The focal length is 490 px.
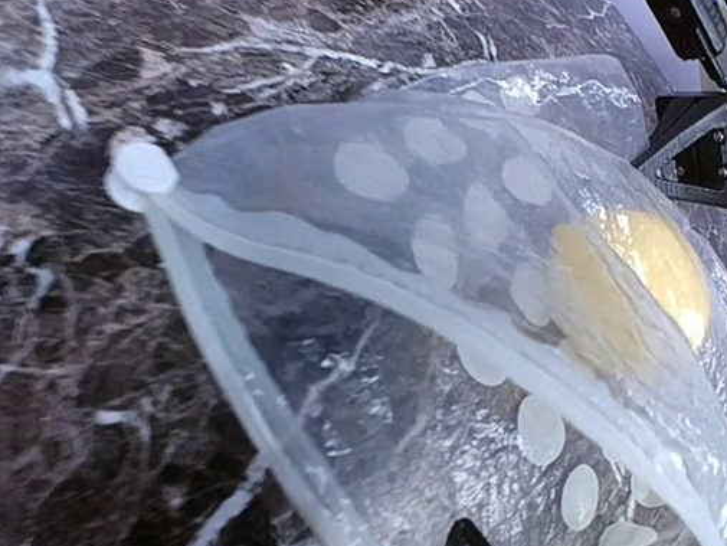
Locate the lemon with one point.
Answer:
(641, 273)

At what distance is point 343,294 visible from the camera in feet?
0.524

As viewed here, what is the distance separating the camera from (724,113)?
0.711 feet

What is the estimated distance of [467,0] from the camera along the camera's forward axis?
28.5cm

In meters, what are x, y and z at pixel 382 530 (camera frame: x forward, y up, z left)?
(0.138, -0.079, -0.006)

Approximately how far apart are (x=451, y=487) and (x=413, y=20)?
0.226m

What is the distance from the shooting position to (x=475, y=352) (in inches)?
7.15

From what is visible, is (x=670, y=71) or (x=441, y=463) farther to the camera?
(x=670, y=71)

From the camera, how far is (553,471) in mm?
181

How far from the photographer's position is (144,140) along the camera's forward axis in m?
0.143

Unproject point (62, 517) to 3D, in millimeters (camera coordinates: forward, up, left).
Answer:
(96, -61, 75)

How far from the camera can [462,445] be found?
164mm

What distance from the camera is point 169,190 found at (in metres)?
0.123

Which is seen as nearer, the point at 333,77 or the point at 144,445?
the point at 144,445

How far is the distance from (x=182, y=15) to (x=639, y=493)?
11.92 inches

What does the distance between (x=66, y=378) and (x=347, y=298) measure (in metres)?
0.089

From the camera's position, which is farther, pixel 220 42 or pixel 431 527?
pixel 220 42

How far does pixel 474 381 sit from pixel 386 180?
0.081m
